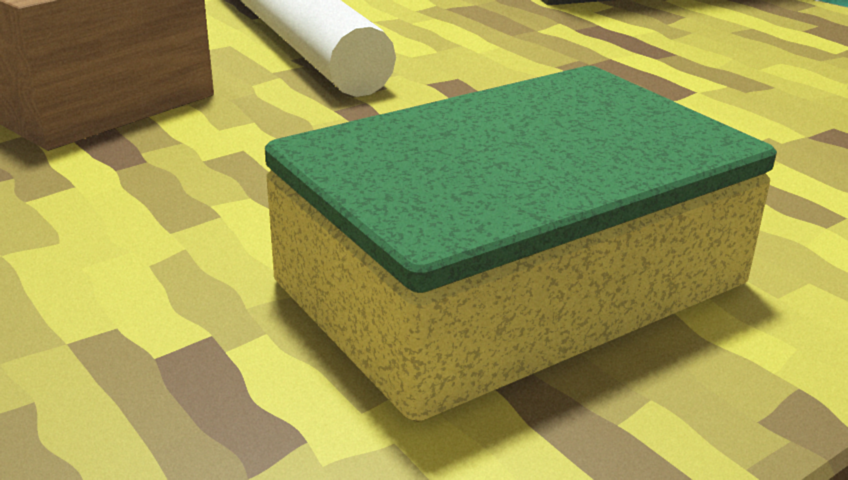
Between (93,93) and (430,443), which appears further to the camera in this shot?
(93,93)

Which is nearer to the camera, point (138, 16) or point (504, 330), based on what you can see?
point (504, 330)

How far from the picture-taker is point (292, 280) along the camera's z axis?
0.719 feet

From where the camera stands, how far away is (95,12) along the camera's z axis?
288mm

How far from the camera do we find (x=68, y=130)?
29.5 cm

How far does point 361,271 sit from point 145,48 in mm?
157

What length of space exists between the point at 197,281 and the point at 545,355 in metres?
0.087

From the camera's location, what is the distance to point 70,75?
0.289 meters

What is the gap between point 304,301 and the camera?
216 millimetres

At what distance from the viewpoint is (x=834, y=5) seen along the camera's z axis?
441 mm

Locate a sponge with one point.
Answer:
(509,228)

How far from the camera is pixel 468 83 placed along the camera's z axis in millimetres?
348

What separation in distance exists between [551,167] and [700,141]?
3.8 cm

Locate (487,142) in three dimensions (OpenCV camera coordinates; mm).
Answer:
(14, -22, 215)

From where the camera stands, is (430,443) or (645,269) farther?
(645,269)

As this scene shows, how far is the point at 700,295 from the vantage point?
0.730 ft

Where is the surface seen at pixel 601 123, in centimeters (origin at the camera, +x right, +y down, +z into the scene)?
(4.2, -2.7, 22.5)

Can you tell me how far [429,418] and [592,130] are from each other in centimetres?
7.8
